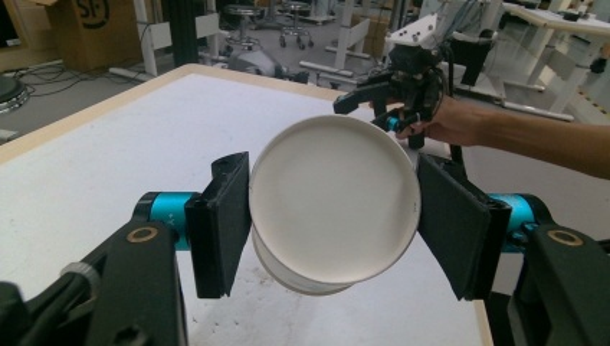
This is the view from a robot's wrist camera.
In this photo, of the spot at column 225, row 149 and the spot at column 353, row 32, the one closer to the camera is the spot at column 225, row 149.
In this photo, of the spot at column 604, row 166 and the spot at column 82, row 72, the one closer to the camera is the spot at column 604, row 166.
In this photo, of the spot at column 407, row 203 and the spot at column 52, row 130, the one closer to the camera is the spot at column 407, row 203.
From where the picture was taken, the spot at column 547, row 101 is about 2742 millimetres away.
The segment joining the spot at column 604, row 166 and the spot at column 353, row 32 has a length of 2536 millimetres.
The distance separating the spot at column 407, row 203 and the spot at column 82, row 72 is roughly 2691 millimetres.
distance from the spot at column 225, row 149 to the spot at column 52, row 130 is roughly 262 millimetres
